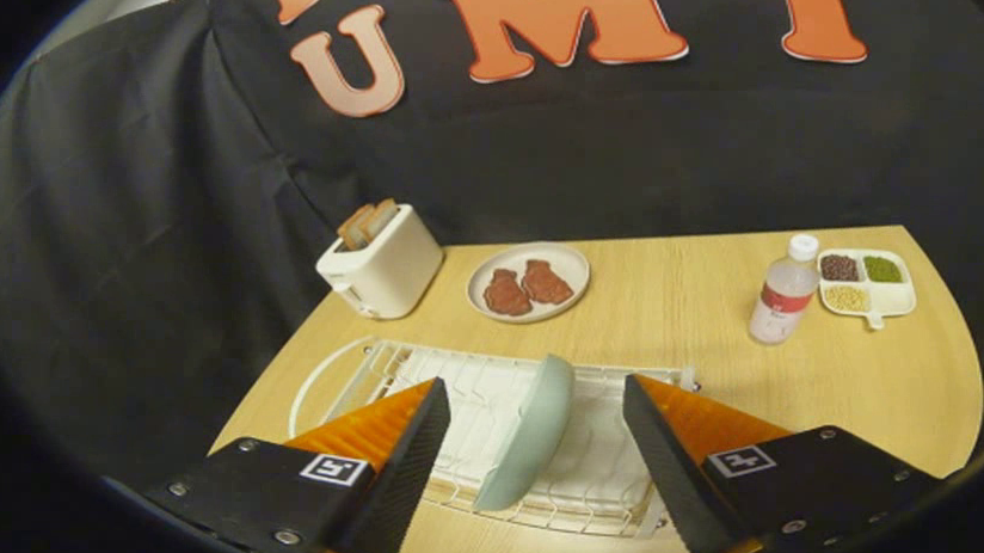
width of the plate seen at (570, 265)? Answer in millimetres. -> 200 millimetres
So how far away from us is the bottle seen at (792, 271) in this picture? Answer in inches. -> 12.7 inches
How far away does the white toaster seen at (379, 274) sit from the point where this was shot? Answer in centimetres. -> 59.4 centimetres
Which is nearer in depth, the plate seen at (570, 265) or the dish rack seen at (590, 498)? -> the dish rack
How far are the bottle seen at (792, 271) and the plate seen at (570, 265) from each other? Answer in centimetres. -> 35.4 centimetres
